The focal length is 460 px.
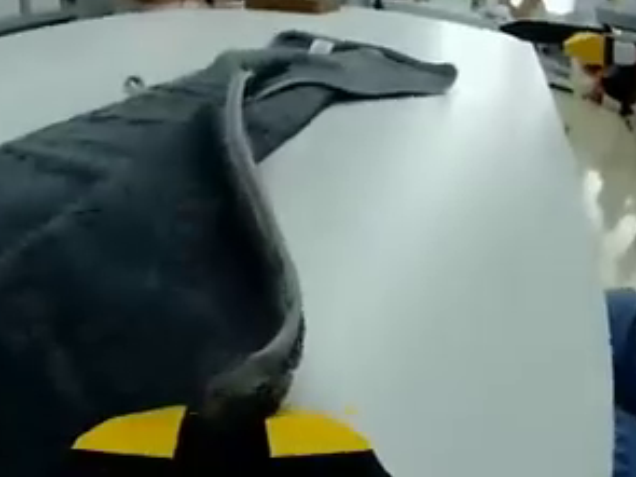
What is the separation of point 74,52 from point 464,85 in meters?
0.605

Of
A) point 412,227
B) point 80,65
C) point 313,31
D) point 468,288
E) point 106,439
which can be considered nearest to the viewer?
point 106,439

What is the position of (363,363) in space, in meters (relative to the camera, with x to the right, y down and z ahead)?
(0.017, 0.044, 0.160)

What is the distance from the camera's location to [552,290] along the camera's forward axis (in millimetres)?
210

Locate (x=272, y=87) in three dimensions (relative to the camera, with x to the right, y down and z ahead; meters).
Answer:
(-0.039, -0.138, 0.405)

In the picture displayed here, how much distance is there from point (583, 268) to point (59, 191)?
29.2cm

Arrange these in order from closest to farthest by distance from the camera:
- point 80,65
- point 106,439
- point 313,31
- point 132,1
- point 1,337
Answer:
point 106,439
point 1,337
point 80,65
point 313,31
point 132,1

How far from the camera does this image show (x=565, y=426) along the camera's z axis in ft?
0.459

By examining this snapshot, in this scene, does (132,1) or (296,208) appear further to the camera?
(132,1)

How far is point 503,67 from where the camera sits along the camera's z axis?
2.684 feet

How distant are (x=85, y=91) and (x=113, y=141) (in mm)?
198

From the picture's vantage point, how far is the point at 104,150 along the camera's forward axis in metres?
0.260

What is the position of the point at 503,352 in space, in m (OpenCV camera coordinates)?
(0.077, 0.046, 0.171)

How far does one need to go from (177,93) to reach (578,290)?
0.347m

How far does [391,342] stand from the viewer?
17.0cm

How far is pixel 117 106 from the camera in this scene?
0.346 meters

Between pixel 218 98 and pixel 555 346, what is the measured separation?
1.019 feet

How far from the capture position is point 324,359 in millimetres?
159

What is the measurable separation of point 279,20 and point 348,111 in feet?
2.754

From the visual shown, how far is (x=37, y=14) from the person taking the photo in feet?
6.311

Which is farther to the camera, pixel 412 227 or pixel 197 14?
pixel 197 14

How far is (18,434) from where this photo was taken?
10.3 centimetres

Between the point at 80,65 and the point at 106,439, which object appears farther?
the point at 80,65
